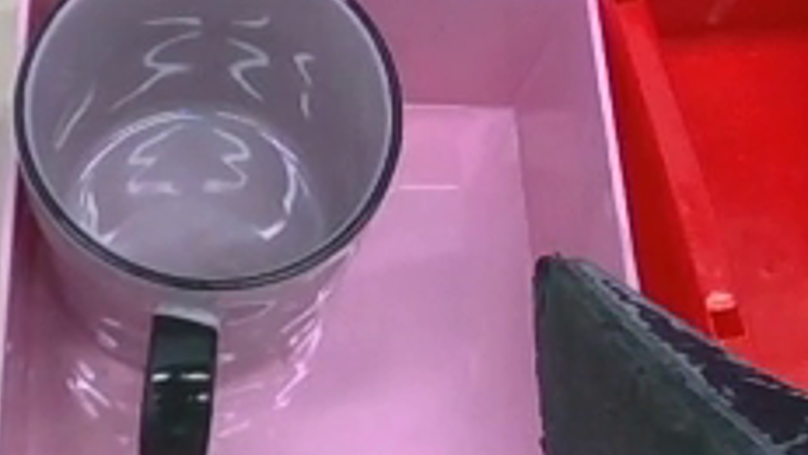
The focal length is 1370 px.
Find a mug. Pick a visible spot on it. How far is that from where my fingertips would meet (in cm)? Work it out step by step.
Where the fingertips would meet: pixel (167, 289), depth: about 14.8 cm
Mug: pixel (208, 89), depth: about 37.2 cm
Ahead = object depth - fingertip depth = 37.2 - 14.8 = 22.4 cm
Right of the fingertips: about -0.1 cm
Down from the fingertips: about -1.7 cm
Straight-line distance = sqrt(ahead^2 + right^2 + down^2) = sqrt(22.4^2 + (-0.1)^2 + (-1.7)^2) = 22.5 cm
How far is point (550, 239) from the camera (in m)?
0.38
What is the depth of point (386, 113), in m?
0.32
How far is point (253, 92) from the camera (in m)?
0.37
